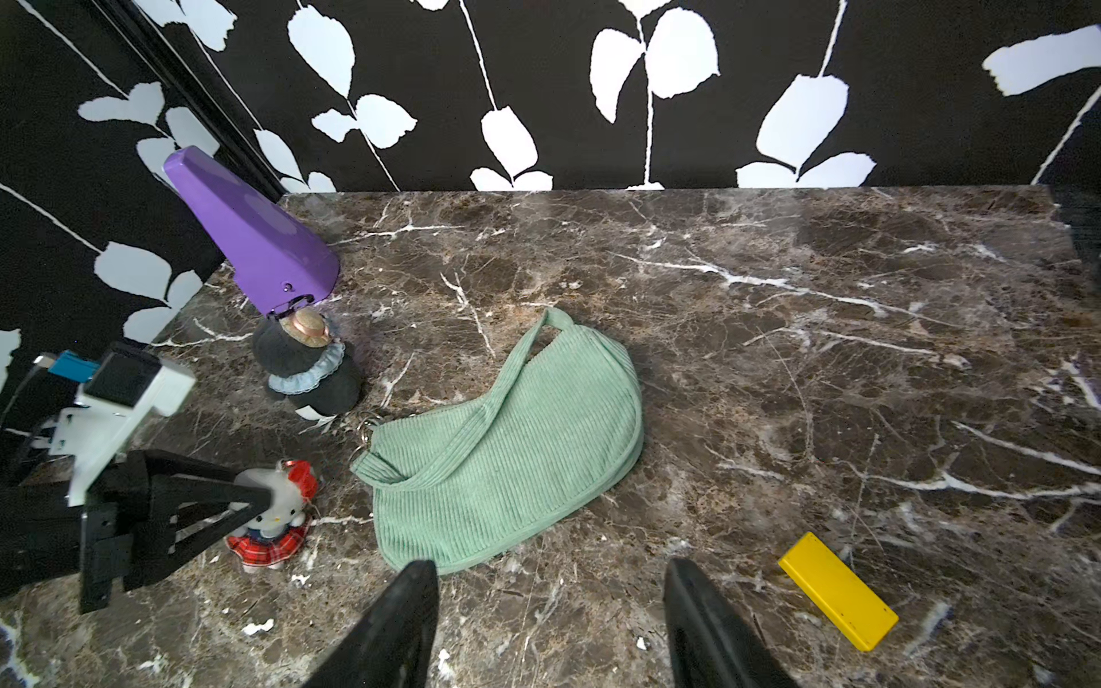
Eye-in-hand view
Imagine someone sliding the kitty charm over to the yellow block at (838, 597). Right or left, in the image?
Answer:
right
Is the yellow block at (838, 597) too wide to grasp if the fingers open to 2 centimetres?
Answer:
Yes.
